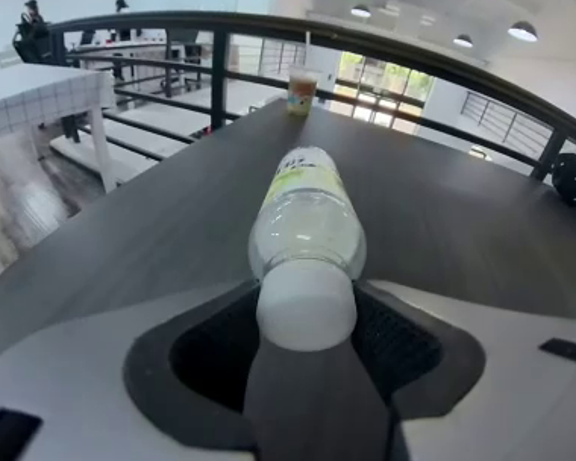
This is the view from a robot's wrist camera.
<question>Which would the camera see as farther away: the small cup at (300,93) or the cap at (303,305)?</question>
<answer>small cup</answer>
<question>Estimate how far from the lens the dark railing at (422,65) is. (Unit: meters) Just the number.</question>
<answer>0.53</answer>
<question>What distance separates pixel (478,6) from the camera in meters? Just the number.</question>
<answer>2.61</answer>
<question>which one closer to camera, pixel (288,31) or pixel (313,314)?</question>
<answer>pixel (313,314)</answer>
